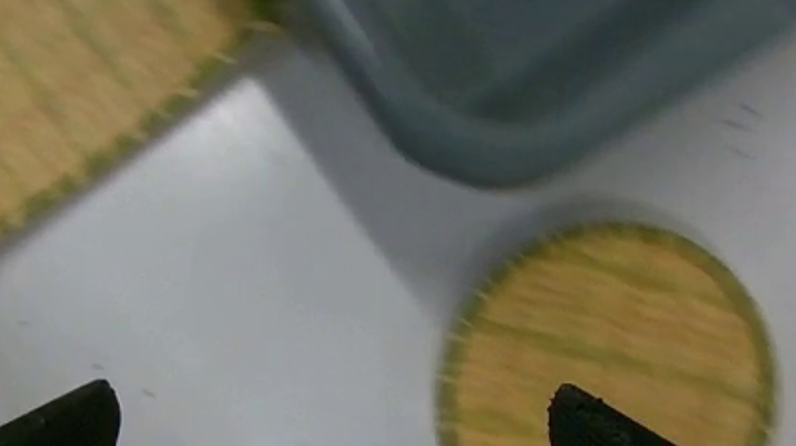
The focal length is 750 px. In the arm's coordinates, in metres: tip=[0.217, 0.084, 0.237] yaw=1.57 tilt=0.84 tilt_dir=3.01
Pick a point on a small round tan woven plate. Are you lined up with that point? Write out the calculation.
Small round tan woven plate: pixel (620, 310)
Going straight down, the gripper lands at: (289, 324)
Gap right in the image ≈ 0.165 m
Gap up in the image ≈ 0.008 m
Image right, in the arm's axes = (cos(yaw), sin(yaw)) = (cos(1.57), sin(1.57)) = (0.001, 1.000)
Image up, in the arm's axes = (-sin(yaw), cos(yaw)) = (-1.000, 0.001)
Move = gap right × image right + gap up × image up = 0.165 × (0.001, 1.000) + 0.008 × (-1.000, 0.001) = (-0.008, 0.165) m
Goal = tip + move = (0.217, 0.084) + (-0.008, 0.165) = (0.209, 0.249) m
Length of the move = √((-0.008)² + 0.165²) = 0.165 m
Lined up (within 0.02 m)? 0.165 ≥ 0.02, so no
